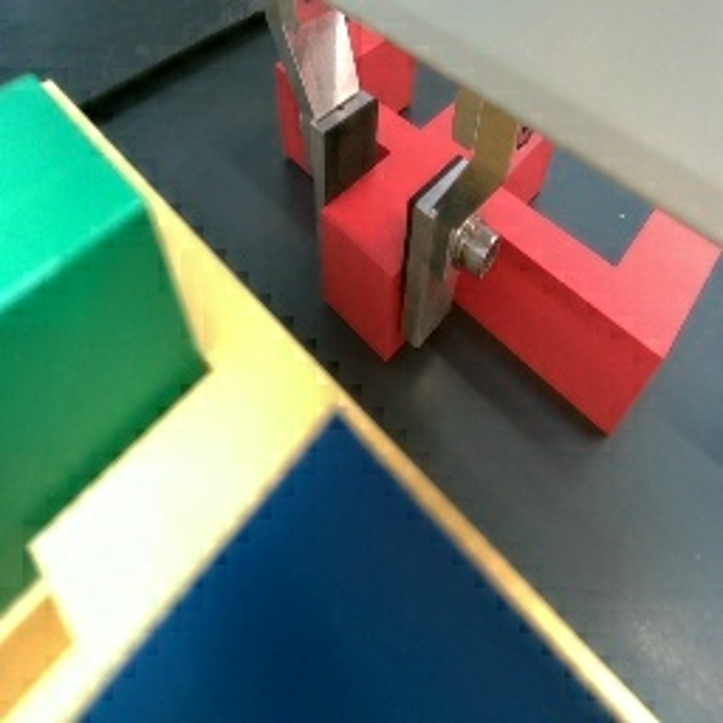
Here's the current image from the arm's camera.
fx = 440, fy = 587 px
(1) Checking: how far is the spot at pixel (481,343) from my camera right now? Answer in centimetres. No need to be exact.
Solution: Approx. 15 centimetres.
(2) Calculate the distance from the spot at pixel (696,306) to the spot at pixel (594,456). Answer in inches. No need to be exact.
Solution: Approx. 3 inches.
